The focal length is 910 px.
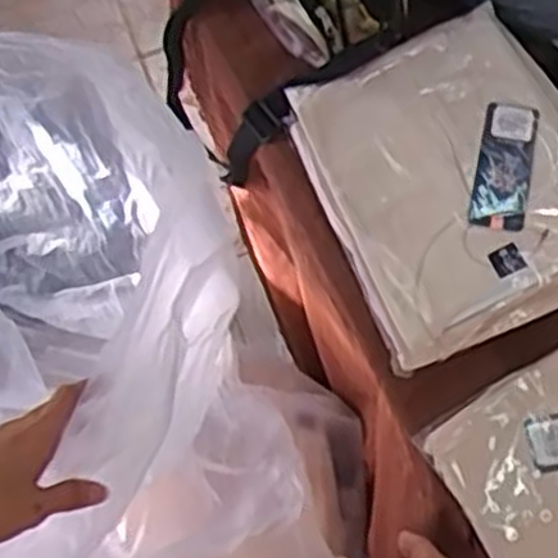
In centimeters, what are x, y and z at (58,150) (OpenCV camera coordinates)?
(-22.3, -13.1, 93.3)

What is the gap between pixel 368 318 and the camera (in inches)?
31.99

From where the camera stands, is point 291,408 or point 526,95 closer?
point 526,95

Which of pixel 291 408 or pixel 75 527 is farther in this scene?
pixel 291 408

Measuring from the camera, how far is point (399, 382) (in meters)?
0.80

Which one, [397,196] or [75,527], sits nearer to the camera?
[75,527]

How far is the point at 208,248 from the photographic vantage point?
2.251ft

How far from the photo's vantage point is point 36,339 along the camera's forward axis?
3.354ft

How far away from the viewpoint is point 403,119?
0.80 metres

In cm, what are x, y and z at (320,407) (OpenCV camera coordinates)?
(5.3, 15.9, 116.7)

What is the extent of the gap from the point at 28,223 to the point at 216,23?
0.30 m

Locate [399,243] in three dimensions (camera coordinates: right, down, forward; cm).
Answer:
(10.4, -3.1, 78.3)

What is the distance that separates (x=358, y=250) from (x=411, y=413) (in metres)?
0.15

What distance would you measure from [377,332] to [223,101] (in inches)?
12.22

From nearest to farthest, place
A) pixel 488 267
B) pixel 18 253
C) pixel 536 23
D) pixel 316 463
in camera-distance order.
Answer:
pixel 488 267, pixel 536 23, pixel 18 253, pixel 316 463

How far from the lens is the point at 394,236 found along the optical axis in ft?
2.58

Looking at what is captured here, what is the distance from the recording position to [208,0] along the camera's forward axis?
2.999 ft

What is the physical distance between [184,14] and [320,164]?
0.24 metres

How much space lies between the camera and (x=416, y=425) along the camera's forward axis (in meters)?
0.79

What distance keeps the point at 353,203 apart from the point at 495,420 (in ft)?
0.72

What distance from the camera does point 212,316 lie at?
739 millimetres

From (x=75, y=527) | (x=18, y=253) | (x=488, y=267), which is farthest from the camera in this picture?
(x=18, y=253)

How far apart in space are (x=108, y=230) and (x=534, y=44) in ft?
1.56
